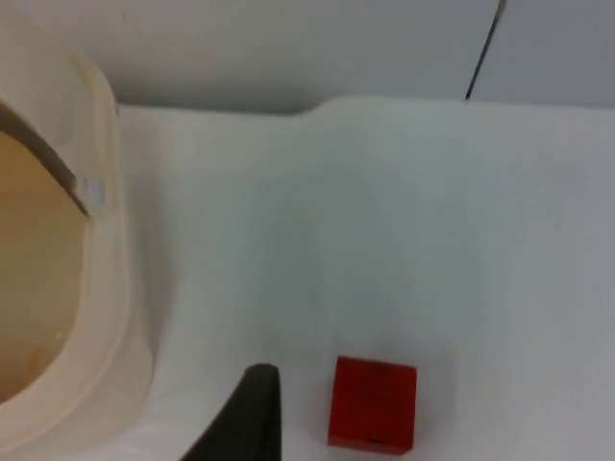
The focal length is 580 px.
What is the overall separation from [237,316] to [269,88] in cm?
22.3

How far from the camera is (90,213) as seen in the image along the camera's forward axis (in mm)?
308

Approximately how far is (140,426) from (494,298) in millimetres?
269

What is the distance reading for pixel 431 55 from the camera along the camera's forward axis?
1.595 ft

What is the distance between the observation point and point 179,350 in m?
0.421

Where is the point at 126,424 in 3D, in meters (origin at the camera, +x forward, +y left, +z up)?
(0.392, 0.120, -0.118)

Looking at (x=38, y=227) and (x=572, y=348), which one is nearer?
(x=572, y=348)

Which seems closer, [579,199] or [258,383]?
[258,383]

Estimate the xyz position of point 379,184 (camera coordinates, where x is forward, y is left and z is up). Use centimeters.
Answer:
(49.2, -6.1, 5.3)

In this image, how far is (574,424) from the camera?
397mm

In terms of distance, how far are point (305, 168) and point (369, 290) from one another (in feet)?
0.410

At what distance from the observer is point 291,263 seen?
45.5cm

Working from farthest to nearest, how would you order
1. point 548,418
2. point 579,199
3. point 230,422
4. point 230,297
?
1. point 579,199
2. point 230,297
3. point 548,418
4. point 230,422

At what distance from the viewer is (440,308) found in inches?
17.22

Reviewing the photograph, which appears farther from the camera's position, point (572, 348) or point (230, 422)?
point (572, 348)

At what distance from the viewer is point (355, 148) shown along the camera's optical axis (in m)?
0.511

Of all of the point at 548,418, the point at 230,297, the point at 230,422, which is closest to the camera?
the point at 230,422

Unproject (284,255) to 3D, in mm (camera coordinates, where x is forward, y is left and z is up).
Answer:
(459, 17, -7)

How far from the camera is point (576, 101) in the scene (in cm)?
52.7

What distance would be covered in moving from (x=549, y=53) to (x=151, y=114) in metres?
0.341

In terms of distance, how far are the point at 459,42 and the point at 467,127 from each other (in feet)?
0.258

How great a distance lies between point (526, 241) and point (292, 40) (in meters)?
0.248

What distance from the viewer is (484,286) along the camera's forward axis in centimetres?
44.6
